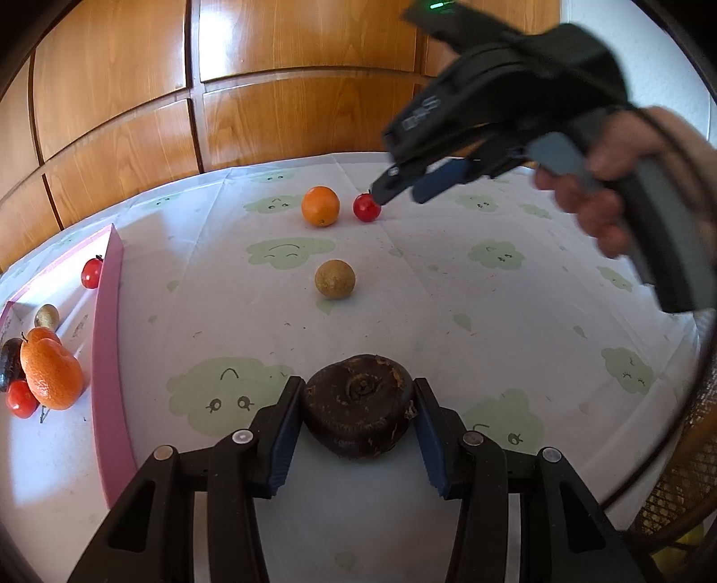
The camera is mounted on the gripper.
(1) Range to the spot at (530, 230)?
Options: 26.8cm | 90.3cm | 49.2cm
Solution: 26.8cm
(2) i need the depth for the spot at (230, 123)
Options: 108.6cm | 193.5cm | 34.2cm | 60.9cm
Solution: 34.2cm
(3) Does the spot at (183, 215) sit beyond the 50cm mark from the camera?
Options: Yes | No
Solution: No
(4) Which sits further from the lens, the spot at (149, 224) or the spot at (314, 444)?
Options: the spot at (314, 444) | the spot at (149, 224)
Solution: the spot at (149, 224)
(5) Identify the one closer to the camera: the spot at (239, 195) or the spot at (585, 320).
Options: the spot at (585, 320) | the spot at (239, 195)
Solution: the spot at (585, 320)
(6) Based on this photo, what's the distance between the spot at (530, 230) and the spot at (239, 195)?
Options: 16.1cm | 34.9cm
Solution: 34.9cm
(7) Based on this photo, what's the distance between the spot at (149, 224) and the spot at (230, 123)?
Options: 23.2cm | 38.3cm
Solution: 23.2cm
